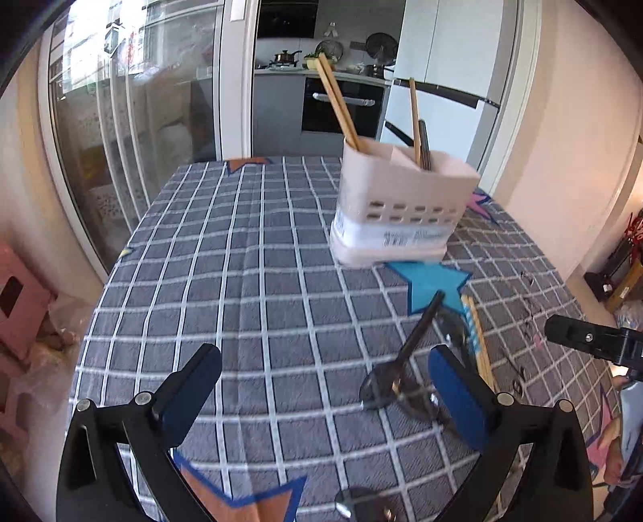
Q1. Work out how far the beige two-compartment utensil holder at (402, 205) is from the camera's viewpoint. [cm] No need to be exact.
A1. I'd estimate 23 centimetres.

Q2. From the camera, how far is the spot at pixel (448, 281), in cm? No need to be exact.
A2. Maybe 29 centimetres.

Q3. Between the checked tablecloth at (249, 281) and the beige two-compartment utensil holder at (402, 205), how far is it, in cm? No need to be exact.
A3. 18 centimetres

